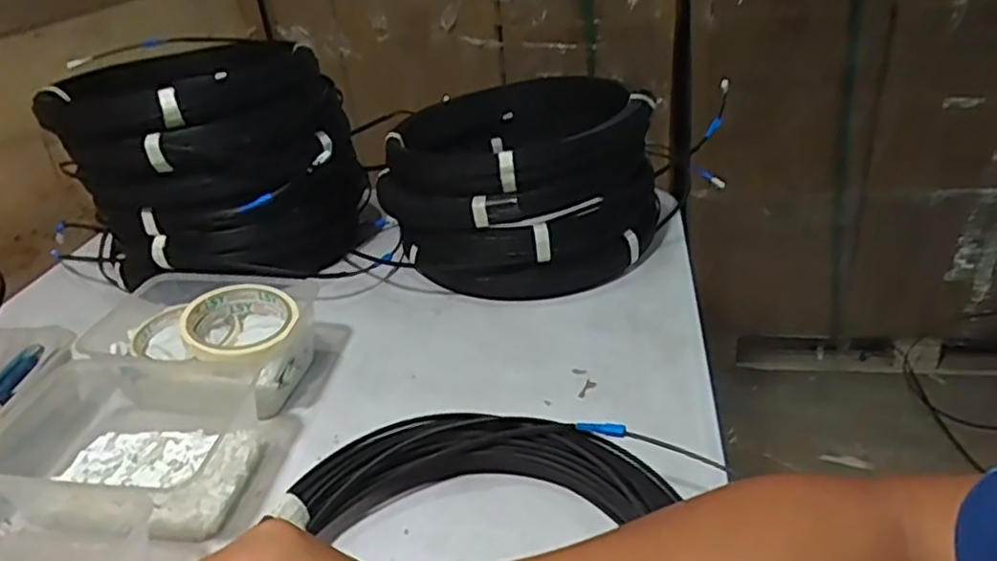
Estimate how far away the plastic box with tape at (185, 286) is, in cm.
60.0
